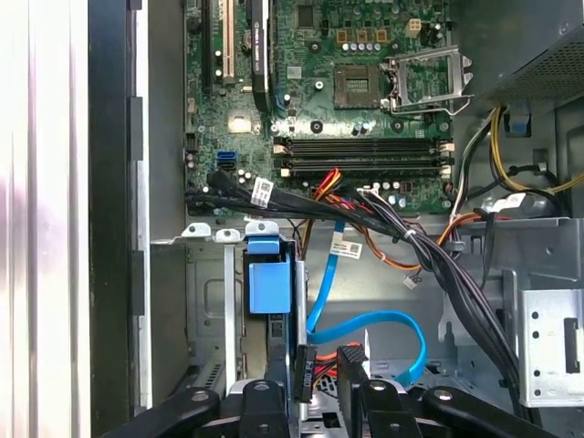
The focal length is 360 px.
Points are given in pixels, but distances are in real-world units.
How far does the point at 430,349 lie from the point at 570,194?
0.19m

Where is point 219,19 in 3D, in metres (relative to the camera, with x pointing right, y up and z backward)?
(-0.065, 0.187, -0.330)

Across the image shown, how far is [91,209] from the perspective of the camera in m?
0.17

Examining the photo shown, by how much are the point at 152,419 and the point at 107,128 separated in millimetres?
135

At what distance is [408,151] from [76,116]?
1.039 feet

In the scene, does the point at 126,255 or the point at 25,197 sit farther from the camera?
the point at 25,197

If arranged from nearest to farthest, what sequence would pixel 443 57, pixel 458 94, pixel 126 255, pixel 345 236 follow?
pixel 126 255 < pixel 345 236 < pixel 458 94 < pixel 443 57

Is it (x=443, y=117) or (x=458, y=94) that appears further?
(x=443, y=117)

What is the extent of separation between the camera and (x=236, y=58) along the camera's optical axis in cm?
33.1

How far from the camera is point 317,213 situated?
26.3cm

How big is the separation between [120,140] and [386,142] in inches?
9.10

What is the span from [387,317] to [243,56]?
26.1cm

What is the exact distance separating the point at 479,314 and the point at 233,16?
0.32 meters

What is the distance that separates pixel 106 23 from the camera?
17.3 centimetres

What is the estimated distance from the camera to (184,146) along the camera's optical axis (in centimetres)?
32.5

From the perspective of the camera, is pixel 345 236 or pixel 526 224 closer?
pixel 526 224

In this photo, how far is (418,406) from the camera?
0.11m

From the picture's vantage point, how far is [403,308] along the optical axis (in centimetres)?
34.7

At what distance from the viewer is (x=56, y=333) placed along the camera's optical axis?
343 millimetres

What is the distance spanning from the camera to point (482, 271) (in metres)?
0.27

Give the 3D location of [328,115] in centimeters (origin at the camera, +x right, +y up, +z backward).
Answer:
(3.5, 9.9, -33.4)

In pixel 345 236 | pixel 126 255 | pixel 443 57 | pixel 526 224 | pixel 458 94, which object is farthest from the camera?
pixel 443 57

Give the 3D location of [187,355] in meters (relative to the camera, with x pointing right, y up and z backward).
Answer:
(-0.092, -0.119, -0.325)
